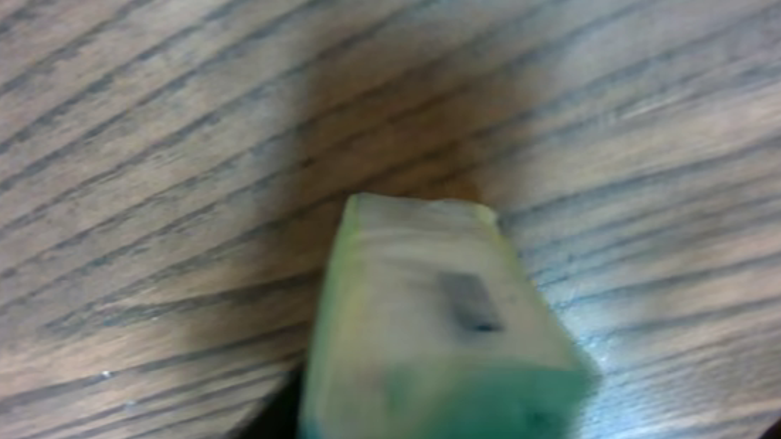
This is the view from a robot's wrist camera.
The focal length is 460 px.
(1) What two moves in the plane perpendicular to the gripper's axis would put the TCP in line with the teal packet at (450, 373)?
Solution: Shift it 0.7 centimetres right and 3.2 centimetres up.
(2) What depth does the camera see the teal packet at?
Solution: It's 5.4 centimetres away.
